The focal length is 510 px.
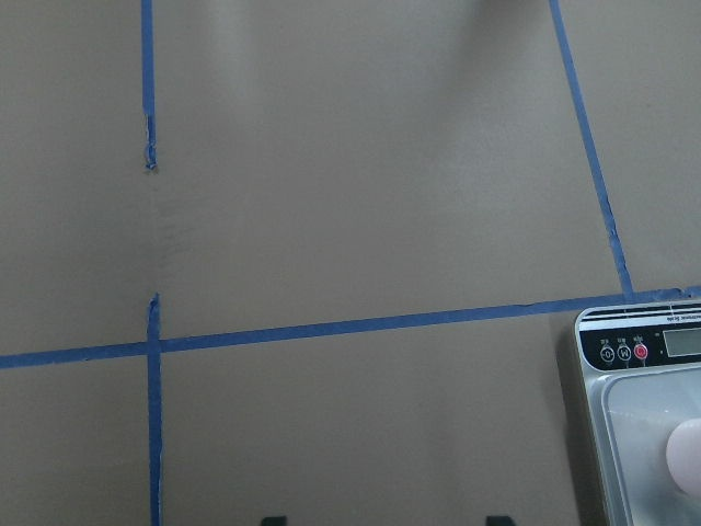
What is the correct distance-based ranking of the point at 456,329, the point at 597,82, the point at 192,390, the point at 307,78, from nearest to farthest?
the point at 192,390
the point at 456,329
the point at 307,78
the point at 597,82

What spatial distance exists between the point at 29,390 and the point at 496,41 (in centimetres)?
50.4

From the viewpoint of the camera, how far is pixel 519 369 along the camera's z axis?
0.42m

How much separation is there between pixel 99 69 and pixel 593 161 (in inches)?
17.77

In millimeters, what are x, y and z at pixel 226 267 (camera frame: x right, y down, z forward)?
(-101, 2, 411)

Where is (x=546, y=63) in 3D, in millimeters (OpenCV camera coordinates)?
(190, -198, 496)

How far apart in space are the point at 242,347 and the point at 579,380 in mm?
269

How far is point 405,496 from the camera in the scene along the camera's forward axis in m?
0.38

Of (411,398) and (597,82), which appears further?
(597,82)

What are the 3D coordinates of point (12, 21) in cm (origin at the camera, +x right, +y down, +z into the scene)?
(-29.7, -21.5, 44.3)

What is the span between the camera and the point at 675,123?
0.50m

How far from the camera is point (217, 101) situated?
447 mm

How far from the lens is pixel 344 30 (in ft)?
1.57

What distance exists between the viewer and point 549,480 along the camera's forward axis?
39.8cm

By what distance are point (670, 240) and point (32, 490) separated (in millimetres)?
557

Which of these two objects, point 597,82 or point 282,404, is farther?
point 597,82

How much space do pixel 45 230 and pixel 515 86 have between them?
43.1 cm

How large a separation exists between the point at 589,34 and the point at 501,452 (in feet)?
1.35

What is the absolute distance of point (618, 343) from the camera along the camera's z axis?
1.355 ft

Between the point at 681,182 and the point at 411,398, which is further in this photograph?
the point at 681,182

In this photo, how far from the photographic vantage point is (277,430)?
385mm

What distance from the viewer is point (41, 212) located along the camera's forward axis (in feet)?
1.33

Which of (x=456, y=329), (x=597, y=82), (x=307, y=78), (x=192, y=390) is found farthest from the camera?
(x=597, y=82)
